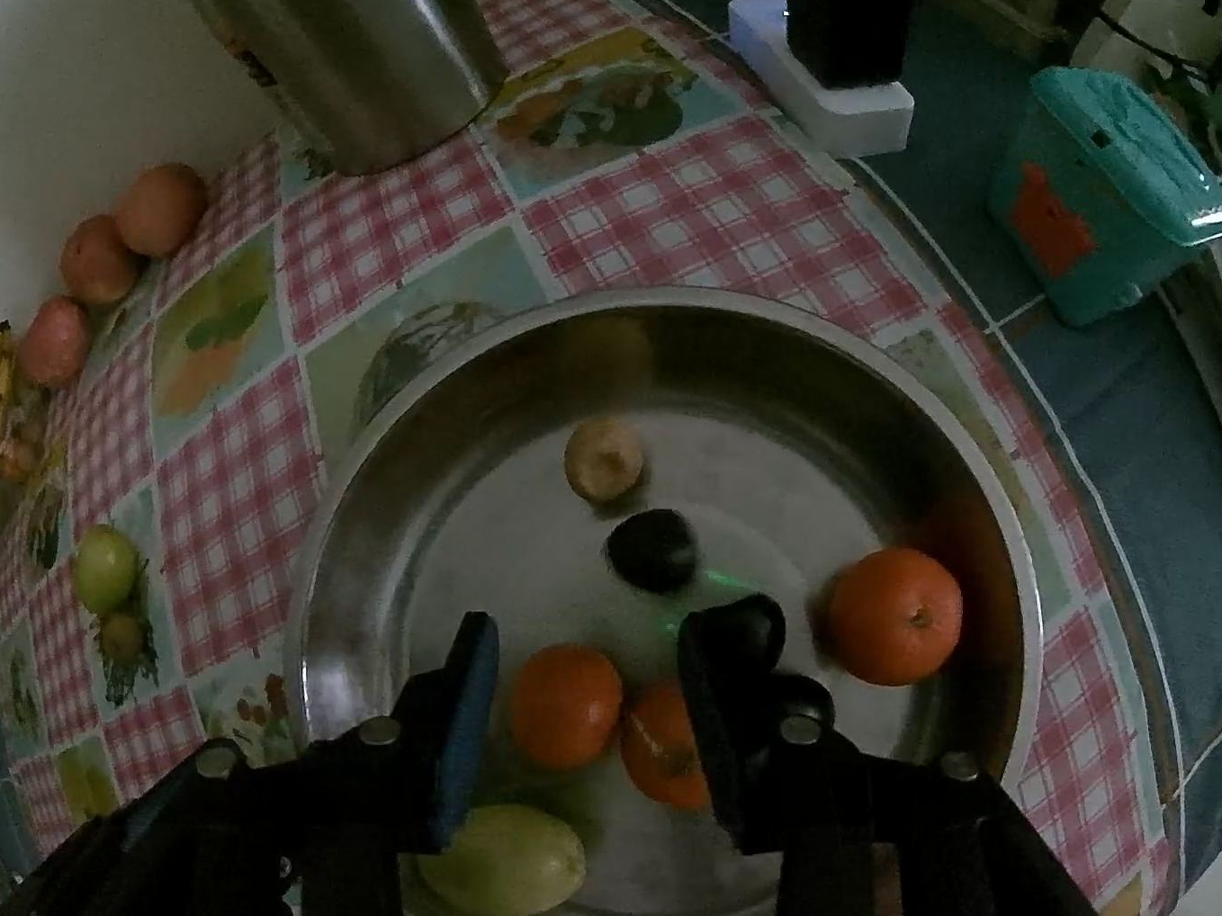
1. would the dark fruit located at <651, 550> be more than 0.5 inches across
Yep.
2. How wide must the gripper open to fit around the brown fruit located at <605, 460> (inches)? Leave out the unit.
1.0
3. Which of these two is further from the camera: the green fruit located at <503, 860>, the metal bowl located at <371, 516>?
metal bowl
